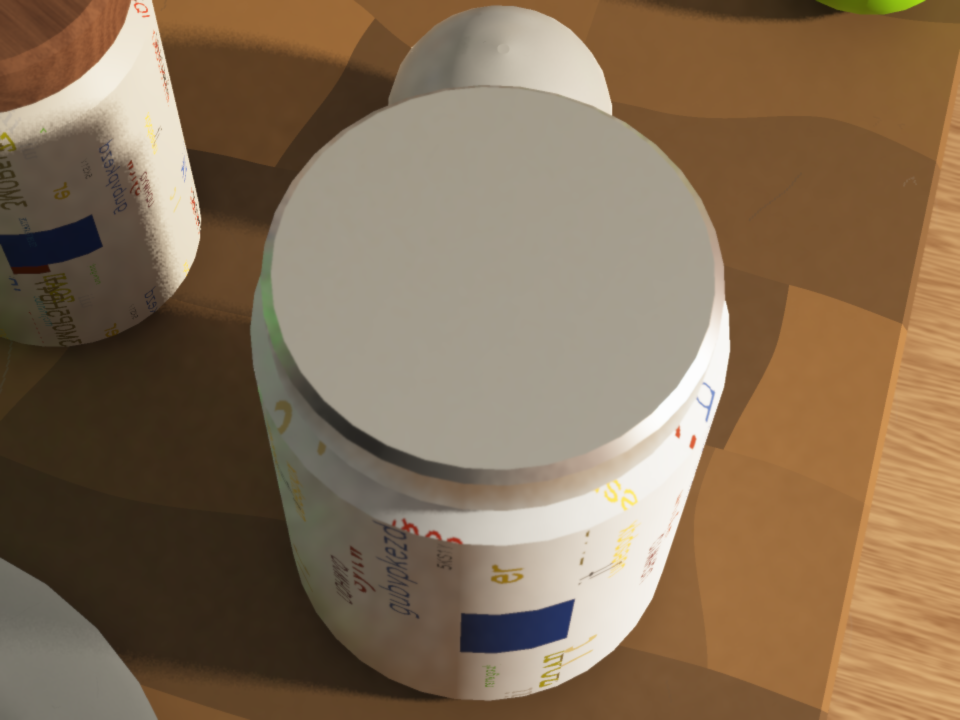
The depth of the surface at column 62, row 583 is 394 millimetres.
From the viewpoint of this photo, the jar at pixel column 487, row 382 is 285 millimetres away.
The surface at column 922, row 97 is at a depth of 465 millimetres.
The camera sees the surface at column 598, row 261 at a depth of 297 millimetres.
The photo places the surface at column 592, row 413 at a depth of 283 millimetres.
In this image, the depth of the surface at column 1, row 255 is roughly 378 millimetres.
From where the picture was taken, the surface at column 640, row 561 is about 334 millimetres away.
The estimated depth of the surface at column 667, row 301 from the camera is 294 millimetres.
